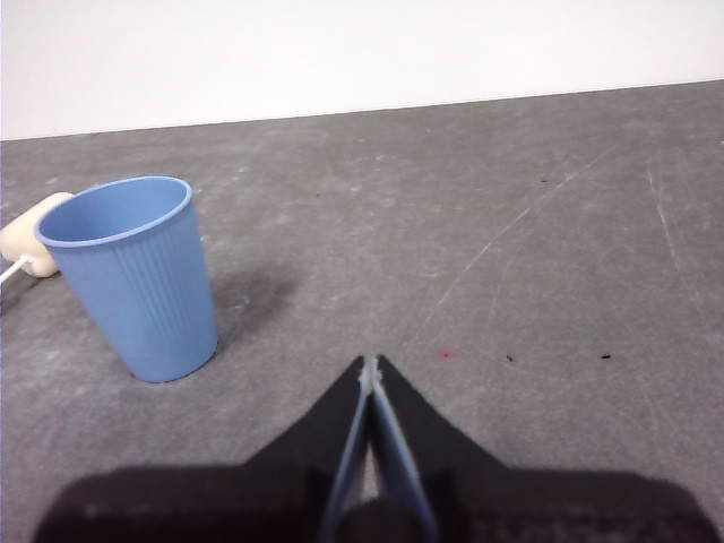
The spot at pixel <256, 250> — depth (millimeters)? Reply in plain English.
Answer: Roughly 437 millimetres.
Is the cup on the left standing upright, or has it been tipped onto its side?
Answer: The cup is standing upright.
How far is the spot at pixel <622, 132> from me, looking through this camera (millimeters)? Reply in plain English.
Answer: 549 millimetres from the camera.
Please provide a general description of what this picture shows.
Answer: A blue cup stands on the left of a scuffed grey surface, with a pale object bearing a thin white stick partly hidden behind it and a dark gripper at the bottom edge of the view.
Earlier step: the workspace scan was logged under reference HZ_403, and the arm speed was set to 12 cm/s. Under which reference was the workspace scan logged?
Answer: Reference HZ_403
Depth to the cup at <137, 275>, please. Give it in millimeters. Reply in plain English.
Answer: Roughly 253 millimetres from the viewpoint.
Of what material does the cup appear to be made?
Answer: The cup appears to be made of plastic.
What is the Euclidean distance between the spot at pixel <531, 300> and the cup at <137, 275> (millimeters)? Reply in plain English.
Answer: Around 235 millimetres, point to point.
